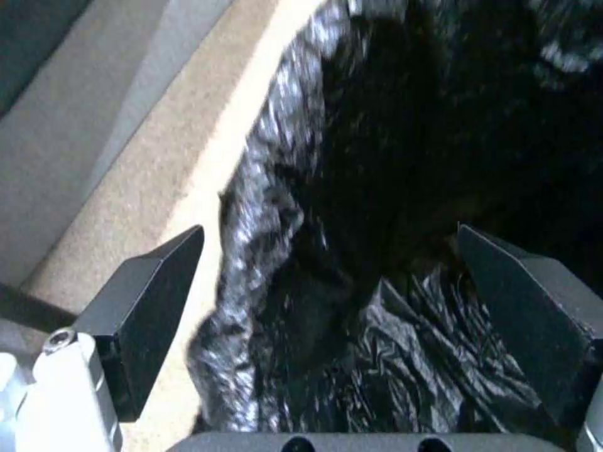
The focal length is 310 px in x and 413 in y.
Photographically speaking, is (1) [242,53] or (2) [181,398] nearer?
(2) [181,398]

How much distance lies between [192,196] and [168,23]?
0.213 meters

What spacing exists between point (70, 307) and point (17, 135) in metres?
0.166

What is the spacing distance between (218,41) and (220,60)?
0.132 feet

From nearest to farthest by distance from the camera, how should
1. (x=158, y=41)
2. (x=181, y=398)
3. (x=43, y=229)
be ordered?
(x=181, y=398) → (x=43, y=229) → (x=158, y=41)

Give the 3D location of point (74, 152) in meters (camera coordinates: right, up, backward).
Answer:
(-0.303, 0.076, -0.406)

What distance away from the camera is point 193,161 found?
45.9 cm

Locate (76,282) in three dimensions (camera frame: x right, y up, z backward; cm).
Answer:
(-30.0, -5.3, -40.6)

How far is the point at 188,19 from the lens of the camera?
0.506m

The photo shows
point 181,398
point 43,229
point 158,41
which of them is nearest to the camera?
point 181,398

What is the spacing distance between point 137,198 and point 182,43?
21.5 centimetres

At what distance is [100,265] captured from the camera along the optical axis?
41.0 cm

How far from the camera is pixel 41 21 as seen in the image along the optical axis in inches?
10.83

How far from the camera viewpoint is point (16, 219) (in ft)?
1.244

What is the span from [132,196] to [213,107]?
16.2 cm

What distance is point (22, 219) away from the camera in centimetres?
38.4

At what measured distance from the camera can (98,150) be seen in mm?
438

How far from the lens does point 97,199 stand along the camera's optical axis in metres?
0.447

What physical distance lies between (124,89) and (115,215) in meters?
0.136

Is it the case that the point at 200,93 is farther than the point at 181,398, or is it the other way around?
the point at 200,93

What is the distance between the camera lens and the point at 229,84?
0.515m

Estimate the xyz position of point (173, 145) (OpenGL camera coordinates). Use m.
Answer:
(-0.199, 0.097, -0.473)
